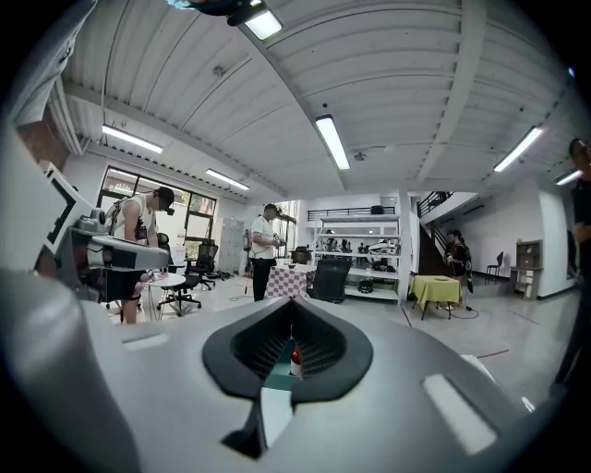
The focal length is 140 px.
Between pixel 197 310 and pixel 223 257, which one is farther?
pixel 223 257

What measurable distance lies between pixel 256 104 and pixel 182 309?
3182 millimetres

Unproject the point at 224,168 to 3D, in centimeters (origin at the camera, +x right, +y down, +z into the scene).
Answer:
(-178.5, -163.6, 323.8)

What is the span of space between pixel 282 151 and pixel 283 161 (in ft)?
1.135

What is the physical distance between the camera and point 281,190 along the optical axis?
14.402 feet

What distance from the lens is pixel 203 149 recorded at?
219.4cm

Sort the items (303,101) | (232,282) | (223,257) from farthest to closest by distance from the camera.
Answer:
(223,257) > (232,282) > (303,101)

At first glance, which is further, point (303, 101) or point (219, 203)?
point (219, 203)

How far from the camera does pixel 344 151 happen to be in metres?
1.879

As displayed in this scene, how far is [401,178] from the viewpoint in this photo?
291.8 centimetres

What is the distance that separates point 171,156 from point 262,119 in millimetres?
2577

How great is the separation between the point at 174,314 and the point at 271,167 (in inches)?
133.85

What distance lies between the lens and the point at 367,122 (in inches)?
62.61

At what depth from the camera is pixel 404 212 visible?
9.262 ft

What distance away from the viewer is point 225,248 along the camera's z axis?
14.471ft

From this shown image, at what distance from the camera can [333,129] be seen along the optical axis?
4.801 feet

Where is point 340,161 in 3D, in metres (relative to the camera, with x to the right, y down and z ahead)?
(0.772, -1.170, 2.117)
